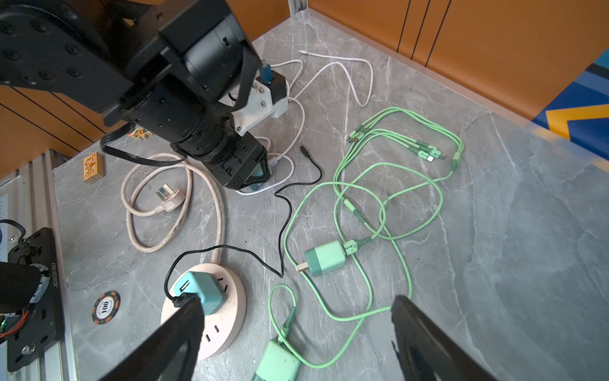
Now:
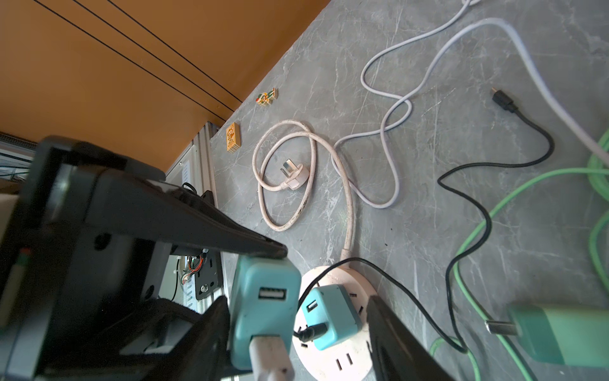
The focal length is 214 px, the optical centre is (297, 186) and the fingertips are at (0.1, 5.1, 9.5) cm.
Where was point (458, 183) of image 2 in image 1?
[285, 195]
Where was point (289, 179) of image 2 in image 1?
[165, 201]
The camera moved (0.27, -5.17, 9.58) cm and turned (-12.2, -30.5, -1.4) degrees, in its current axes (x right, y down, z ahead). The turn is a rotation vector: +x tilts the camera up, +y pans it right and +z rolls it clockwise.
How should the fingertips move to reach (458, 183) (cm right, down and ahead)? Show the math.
Same point in image 1: (285, 195)
Lens distortion: small
Without the rotation = (285, 195) rotated by (12.2, 30.5, 1.4) degrees = (409, 147)
Shift in x = 409 − 458 = -49 px
Pixels from centre = 409 − 297 = 112 px
Depth = (focal length × move right − pixels from centre × move ahead) ÷ shift = (214 × 0.27 − 112 × 9.58) ÷ (-49) = (57.78 − 1072.96) ÷ (-49) = -1015.18 ÷ (-49) = 20.7 cm
Right of the camera = (x − centre x) × depth ÷ focal length = (458 − 297) × 20.7 ÷ 214 = 15.6 cm
Down from the camera = (y − centre y) × depth ÷ focal length = (183 − 186) × 20.7 ÷ 214 = -0.3 cm
From the fingertips = (right, down, depth) − fingertips = (15.6, -0.3, 20.7) − (0.1, 5.1, 9.5) = (15.5, -5.4, 11.2) cm
Is that point where the fingertips would close? no
